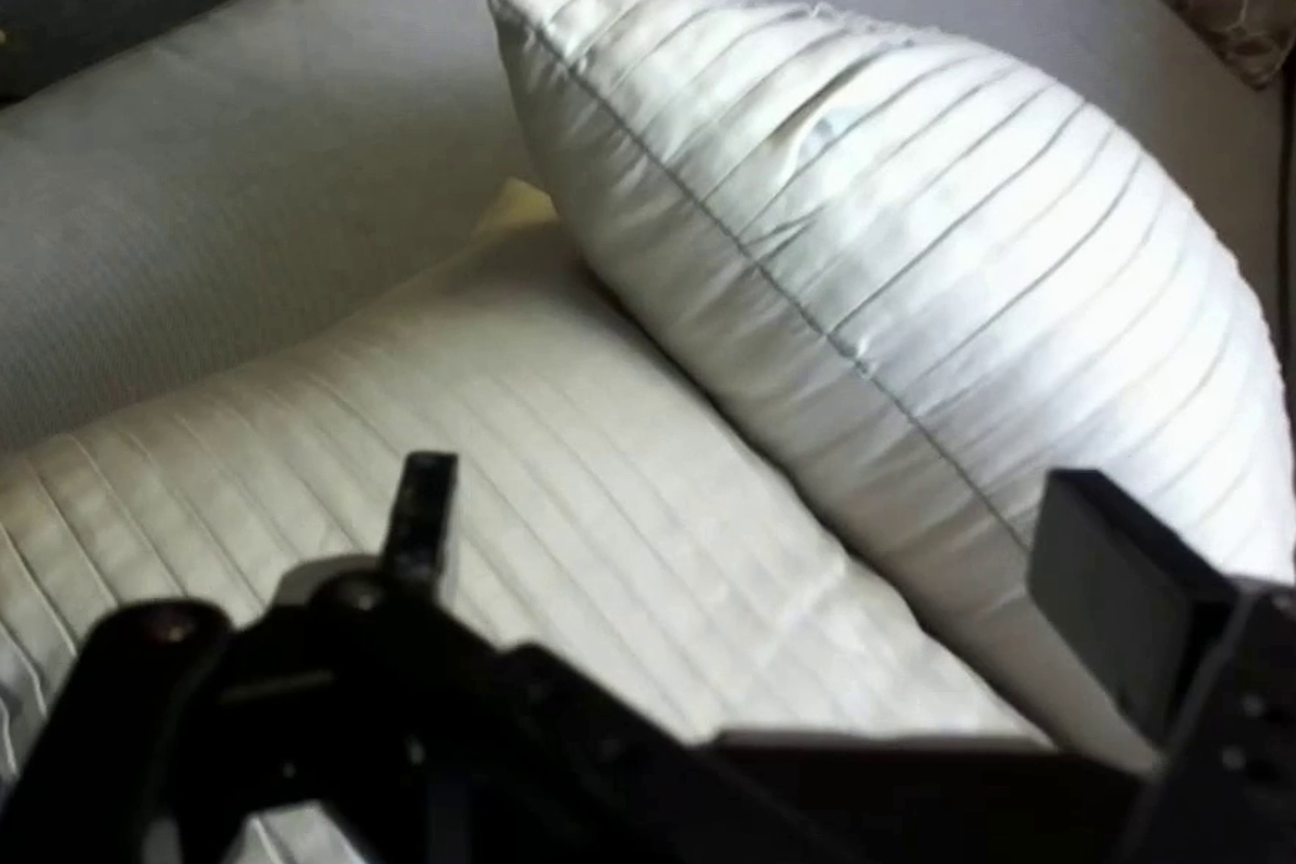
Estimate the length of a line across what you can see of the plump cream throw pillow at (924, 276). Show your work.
Actual size ~ 14.3 cm
Endpoints: (751, 439), (1102, 111)
Apparent size = sqrt((1102 - 751)**2 + (439 - 111)**2) = 480 px
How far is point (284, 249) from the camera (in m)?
0.462
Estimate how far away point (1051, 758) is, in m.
0.095
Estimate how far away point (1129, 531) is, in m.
0.136
